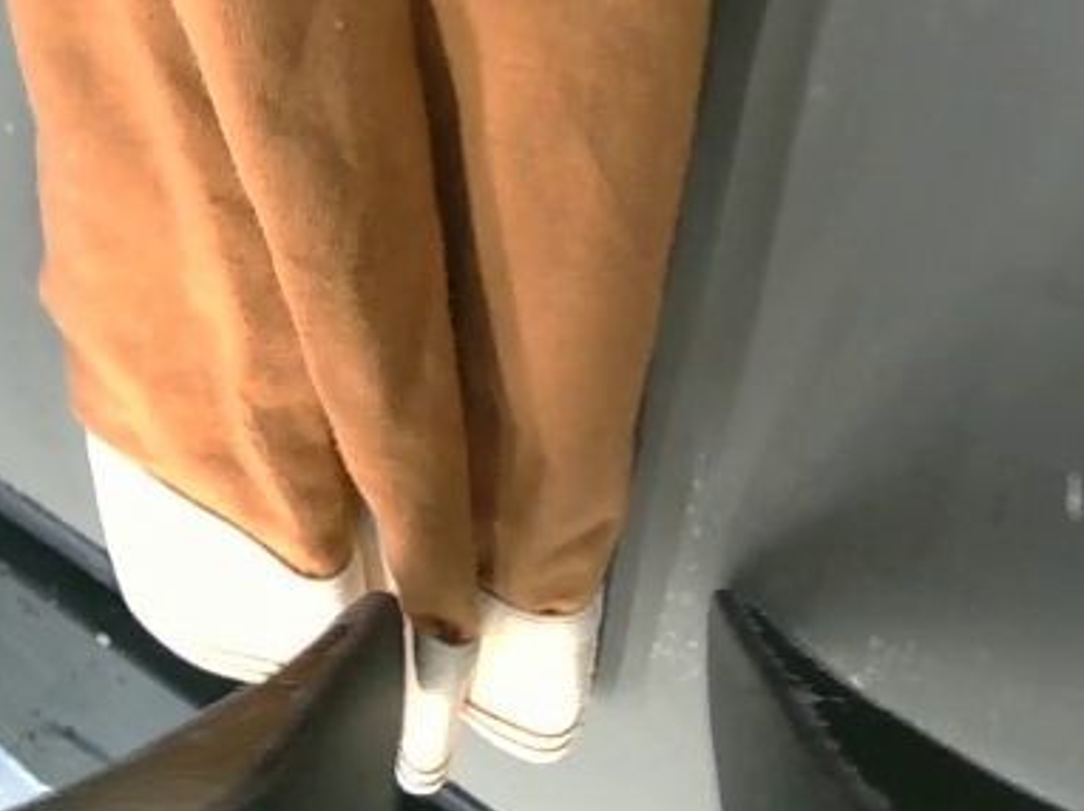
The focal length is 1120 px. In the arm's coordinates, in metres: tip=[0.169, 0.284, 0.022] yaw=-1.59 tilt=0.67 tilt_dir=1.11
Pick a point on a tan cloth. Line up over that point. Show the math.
Tan cloth: at (322, 304)
Going straight down, the gripper lands at: (556, 613)
Error right in the image ≈ -0.019 m
Error up in the image ≈ 0.047 m
Image right, in the arm's axes = (cos(yaw), sin(yaw)) = (cos(-1.59), sin(-1.59)) = (-0.019, -1.000)
Image up, in the arm's axes = (-sin(yaw), cos(yaw)) = (1.000, -0.019)
Move = error right * image right + error up * image up = -0.019 * (-0.019, -1.000) + 0.047 * (1.000, -0.019) = (0.047, 0.018) m
New position = tip + move = (0.169, 0.284) + (0.047, 0.018) = (0.216, 0.302) m
Distance to move = sqrt(0.047^2 + 0.018^2) = 0.050 m
Lined up already (within 0.02 m)? 0.050 >= 0.02, so no
